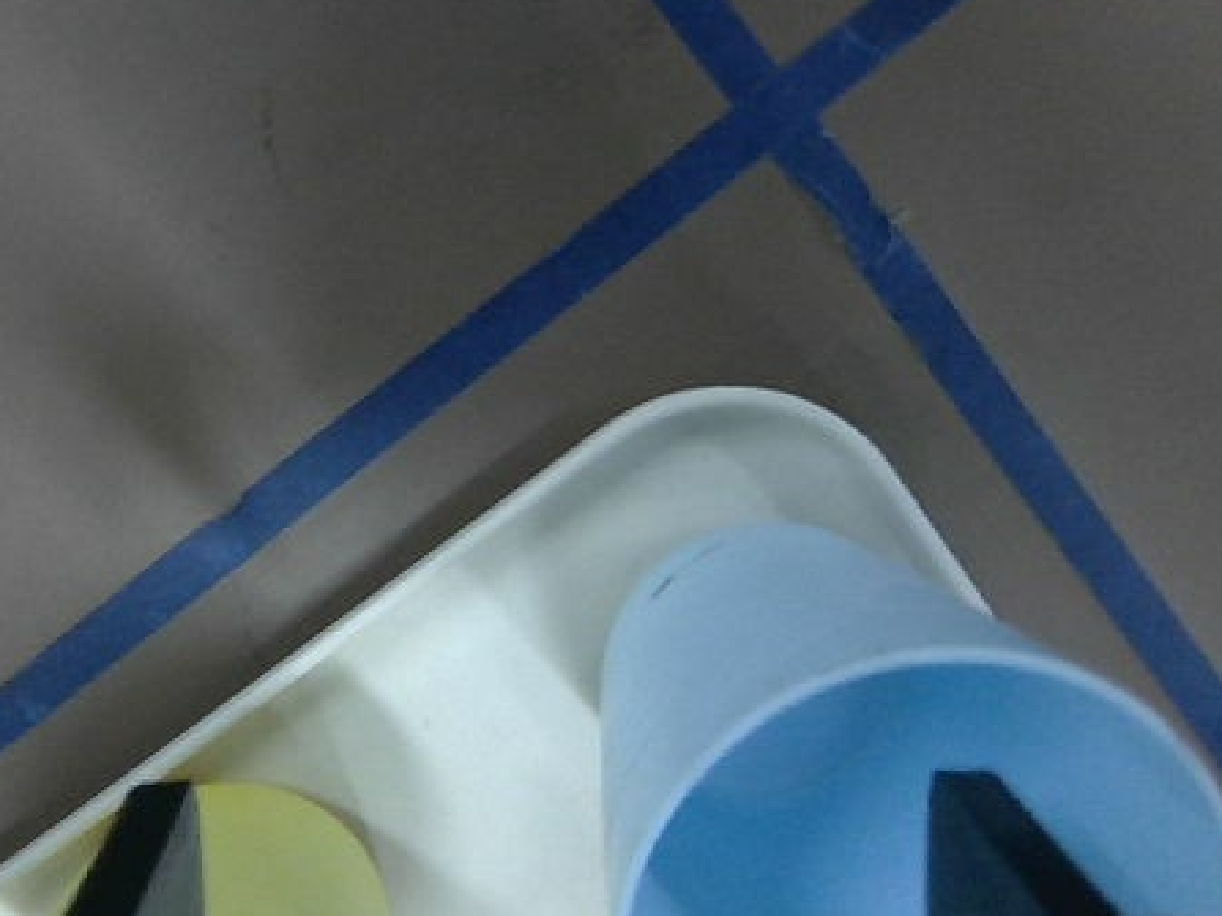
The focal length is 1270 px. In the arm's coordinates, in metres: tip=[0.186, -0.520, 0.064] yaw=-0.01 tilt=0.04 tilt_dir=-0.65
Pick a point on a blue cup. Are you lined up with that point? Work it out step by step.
Blue cup: pixel (794, 682)
Going straight down, the gripper lands at: (517, 624)
Offset right in the image ~ 0.027 m
Offset up in the image ~ 0.020 m (as if seen from straight overhead; perspective puts the point's pixel below the landing spot)
Image right, in the arm's axes = (cos(yaw), sin(yaw)) = (cos(-0.01), sin(-0.01)) = (1.000, -0.010)
Image up, in the arm's axes = (-sin(yaw), cos(yaw)) = (0.010, 1.000)
Move = offset right * image right + offset up * image up = 0.027 * (1.000, -0.010) + 0.020 * (0.010, 1.000) = (0.027, 0.020) m
Goal = tip + move = (0.186, -0.520) + (0.027, 0.020) = (0.213, -0.500) m
Distance to move = sqrt(0.027**2 + 0.020**2) = 0.034 m
Lined up (within 0.02 m)? 0.034 >= 0.02, so no
